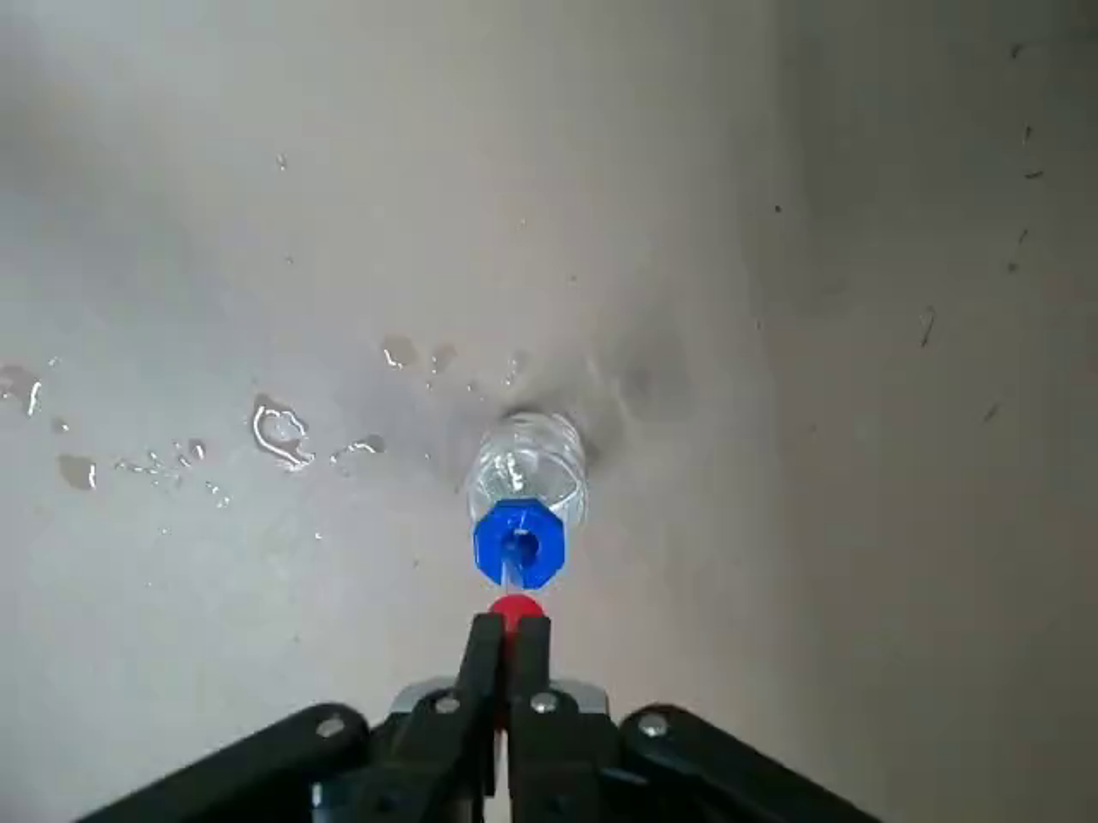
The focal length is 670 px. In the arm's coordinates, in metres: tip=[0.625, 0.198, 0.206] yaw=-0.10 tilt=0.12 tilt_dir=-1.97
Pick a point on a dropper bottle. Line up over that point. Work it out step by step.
Dropper bottle: at (524, 491)
Going straight down, the gripper lands at: (542, 476)
Gap right in the picture ≈ -0.008 m
Gap up in the picture ≈ -0.005 m
Picture right, in the arm's axes = (cos(yaw), sin(yaw)) = (cos(-0.10), sin(-0.10)) = (0.995, -0.100)
Picture up, in the arm's axes = (-sin(yaw), cos(yaw)) = (0.100, 0.995)
Move = gap right · picture right + gap up · picture up = -0.008 · (0.995, -0.100) + (-0.005) · (0.100, 0.995) = (-0.008, -0.004) m
Goal = tip + move = (0.625, 0.198) + (-0.008, -0.004) = (0.617, 0.194) m
Length of the move = √((-0.008)² + (-0.004)²) = 0.009 m
Lined up before moving (within 0.02 m)? 0.009 < 0.02, so yes
